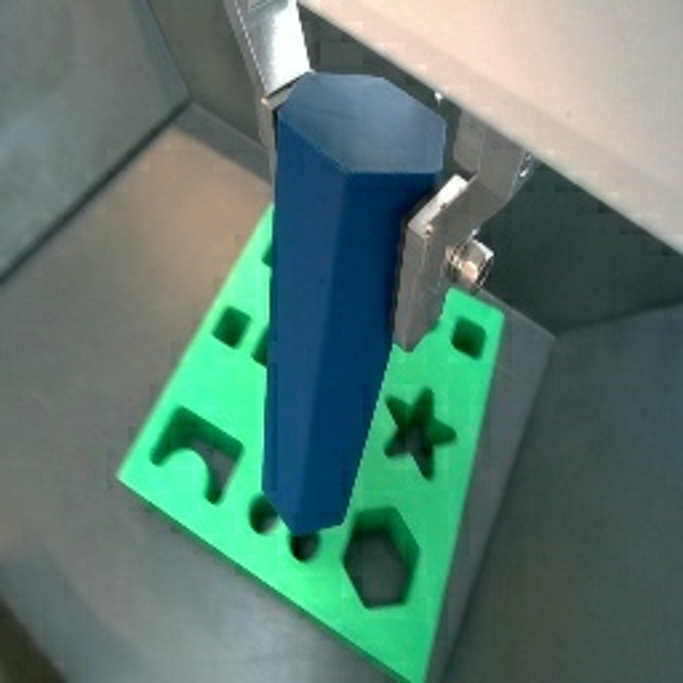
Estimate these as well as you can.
Question: From this vantage point, how far off is the spot at pixel (462,382)? A rough figure will do.
Answer: 0.33 meters

Question: Compared with the spot at pixel (337,452), is the spot at pixel (156,329) closer to the camera?
Answer: no

Question: Out of the spot at pixel (188,433) and the spot at pixel (65,86), which one is the farther away?
Answer: the spot at pixel (65,86)

Question: the spot at pixel (180,270) or the spot at pixel (164,574) nearer to camera
Answer: the spot at pixel (164,574)

Question: If you stretched a string from the spot at pixel (180,270) straight to the spot at pixel (188,433), how long would it be? A rough figure will do.
Answer: 0.15 meters

Question: Based on this photo, what's the distance between the spot at pixel (156,329) and the spot at pixel (164,574)? A rough figure will do.
Answer: 0.17 meters

Question: how far apart the spot at pixel (65,86) and the spot at pixel (337,452)
A rough figure will do.
Answer: 0.48 meters

